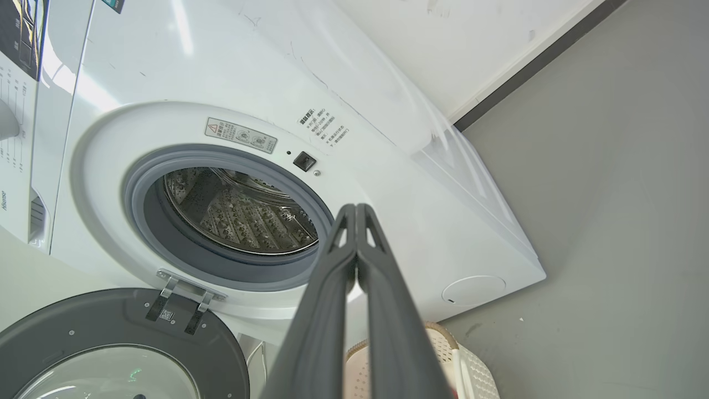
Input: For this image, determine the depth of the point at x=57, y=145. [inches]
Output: 13.1 inches
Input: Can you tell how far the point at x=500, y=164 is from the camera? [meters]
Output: 0.745 meters
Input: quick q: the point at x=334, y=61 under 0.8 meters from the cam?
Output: Yes
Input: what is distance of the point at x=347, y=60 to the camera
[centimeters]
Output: 38.7 centimeters
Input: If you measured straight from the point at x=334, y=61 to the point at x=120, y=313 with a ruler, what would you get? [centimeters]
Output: 56.4 centimeters
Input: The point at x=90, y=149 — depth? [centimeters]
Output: 34.6 centimeters
